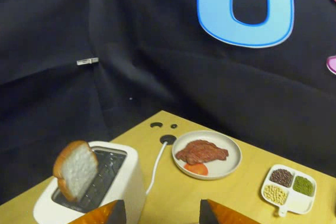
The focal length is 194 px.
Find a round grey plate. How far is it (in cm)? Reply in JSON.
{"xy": [226, 165], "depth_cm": 51.1}
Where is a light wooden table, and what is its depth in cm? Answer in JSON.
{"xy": [190, 198], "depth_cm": 42.9}
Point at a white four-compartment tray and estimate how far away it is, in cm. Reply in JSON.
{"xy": [289, 191], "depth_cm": 39.2}
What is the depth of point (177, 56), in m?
0.64
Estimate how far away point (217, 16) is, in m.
0.46
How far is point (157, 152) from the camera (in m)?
0.57
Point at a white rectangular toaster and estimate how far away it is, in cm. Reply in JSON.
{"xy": [131, 180], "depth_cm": 29.7}
